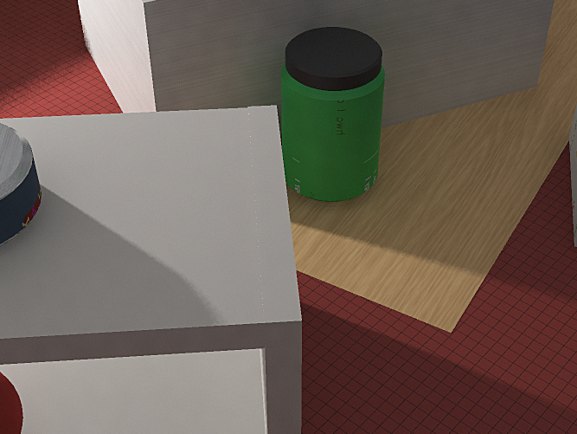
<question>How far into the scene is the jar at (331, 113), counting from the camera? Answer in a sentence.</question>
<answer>The jar at (331, 113) appears at a camera distance of 70 cm.</answer>
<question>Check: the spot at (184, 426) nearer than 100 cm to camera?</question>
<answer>Yep</answer>
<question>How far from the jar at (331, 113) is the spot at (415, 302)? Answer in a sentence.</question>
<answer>The estimated distance from the jar at (331, 113) to the spot at (415, 302) is 16 cm.</answer>
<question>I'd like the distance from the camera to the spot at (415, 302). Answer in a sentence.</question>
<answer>The spot at (415, 302) appears at a camera distance of 67 cm.</answer>
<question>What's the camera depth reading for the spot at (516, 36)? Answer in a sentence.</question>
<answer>From the lens, the spot at (516, 36) is about 84 cm away.</answer>
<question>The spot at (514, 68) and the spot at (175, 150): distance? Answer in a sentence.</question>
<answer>The segment joining the spot at (514, 68) and the spot at (175, 150) has a length of 44 cm.</answer>
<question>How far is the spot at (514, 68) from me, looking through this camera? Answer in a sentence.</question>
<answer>Looking through the camera, the spot at (514, 68) is about 86 cm away.</answer>
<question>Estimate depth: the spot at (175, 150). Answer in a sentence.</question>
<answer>In this image, the depth of the spot at (175, 150) is roughly 54 cm.</answer>
